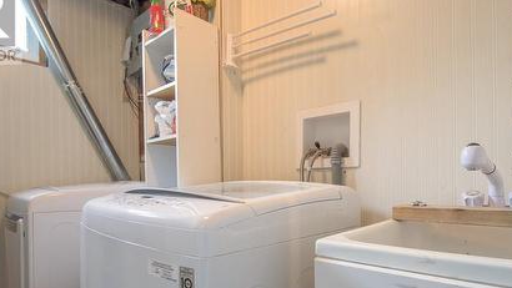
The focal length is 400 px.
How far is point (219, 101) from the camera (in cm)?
187.5
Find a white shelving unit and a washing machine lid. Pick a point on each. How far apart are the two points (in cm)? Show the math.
White shelving unit: pixel (190, 104), depth ~ 172.9 cm
Washing machine lid: pixel (267, 193), depth ~ 126.1 cm
Gap across the image ~ 50.6 cm
Depth gap = 172.9 - 126.1 = 46.8 cm
Straight-line distance = sqrt(gap across the image**2 + depth gap**2) = sqrt(50.6**2 + 46.8**2) = 68.9 cm
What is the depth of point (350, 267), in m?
0.937
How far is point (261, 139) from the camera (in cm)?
191.5
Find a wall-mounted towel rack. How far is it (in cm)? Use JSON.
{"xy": [241, 41], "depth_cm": 192.9}
